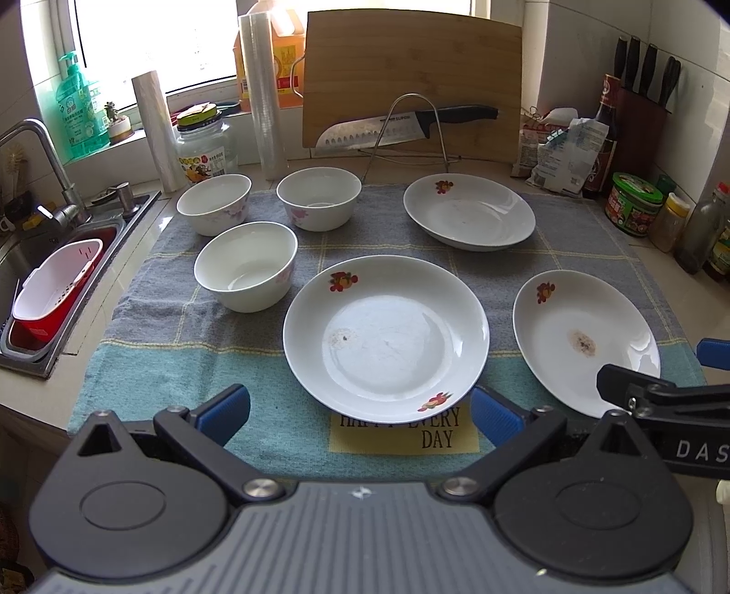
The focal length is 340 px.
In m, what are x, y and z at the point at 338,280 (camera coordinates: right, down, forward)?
(-0.023, -0.028, 0.345)

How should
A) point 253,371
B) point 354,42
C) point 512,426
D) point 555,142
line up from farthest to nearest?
point 555,142
point 354,42
point 253,371
point 512,426

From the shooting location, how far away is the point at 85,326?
34.5 cm

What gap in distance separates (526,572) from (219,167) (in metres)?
0.618

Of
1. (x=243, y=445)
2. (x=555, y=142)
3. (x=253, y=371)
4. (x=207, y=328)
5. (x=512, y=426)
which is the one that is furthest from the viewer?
(x=555, y=142)

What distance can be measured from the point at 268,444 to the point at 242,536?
0.747 feet

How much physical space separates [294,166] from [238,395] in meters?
0.552

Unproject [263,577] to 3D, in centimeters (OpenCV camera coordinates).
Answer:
(-1.4, 3.9, 3.7)

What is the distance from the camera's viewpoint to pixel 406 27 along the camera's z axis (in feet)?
1.314

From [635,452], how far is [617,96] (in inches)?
24.52

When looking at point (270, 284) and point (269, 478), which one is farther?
point (270, 284)

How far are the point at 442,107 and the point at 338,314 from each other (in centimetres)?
37.3

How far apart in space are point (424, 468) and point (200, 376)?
0.708 ft

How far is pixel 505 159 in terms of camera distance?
0.482 meters

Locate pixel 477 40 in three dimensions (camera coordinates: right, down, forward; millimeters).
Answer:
(186, -426, 395)

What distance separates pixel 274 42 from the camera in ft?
1.447

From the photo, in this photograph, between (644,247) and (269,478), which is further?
(644,247)

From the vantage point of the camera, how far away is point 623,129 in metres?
0.414

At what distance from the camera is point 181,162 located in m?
0.489

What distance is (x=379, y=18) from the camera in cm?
39.6

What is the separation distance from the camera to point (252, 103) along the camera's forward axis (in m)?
0.455

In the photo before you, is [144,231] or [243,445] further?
[144,231]

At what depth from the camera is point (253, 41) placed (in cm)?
37.5
